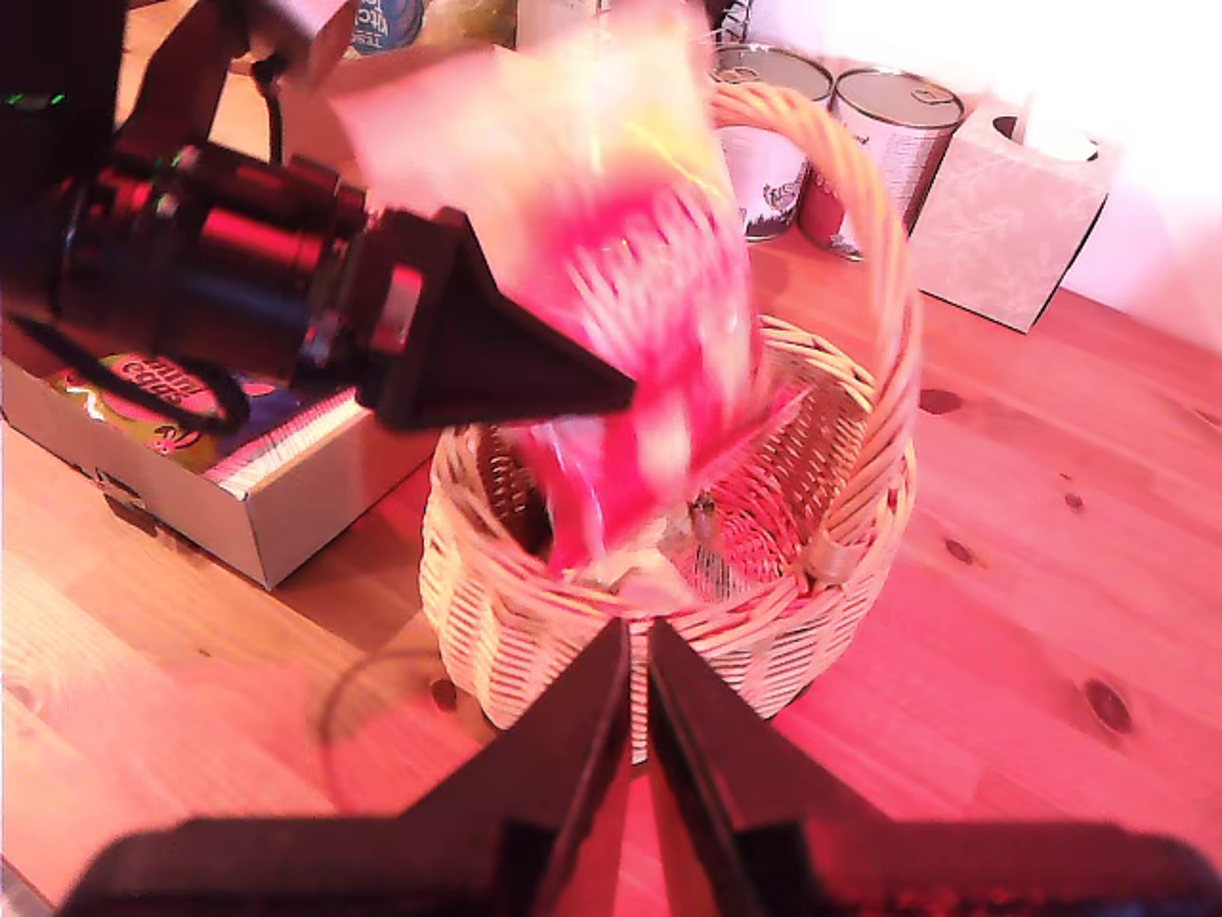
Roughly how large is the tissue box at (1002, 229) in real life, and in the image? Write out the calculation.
Real size ≈ 12.1 cm
Opposite edges: (969, 308), (1036, 152)
Size in pixels = √((1036 − 969)² + (308 − 152)²) = 170 px
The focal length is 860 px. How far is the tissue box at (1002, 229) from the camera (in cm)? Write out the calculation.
Distance from the camera = focal length × real size / size in pixels = 860 × 12.1 / 170 = 61.2 cm
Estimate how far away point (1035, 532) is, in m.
0.522
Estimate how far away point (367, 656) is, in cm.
40.8
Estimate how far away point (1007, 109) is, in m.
0.656
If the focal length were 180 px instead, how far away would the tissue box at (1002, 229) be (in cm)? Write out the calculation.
Distance from the camera = focal length × real size / size in pixels = 180 × 12.1 / 170 = 12.8 cm
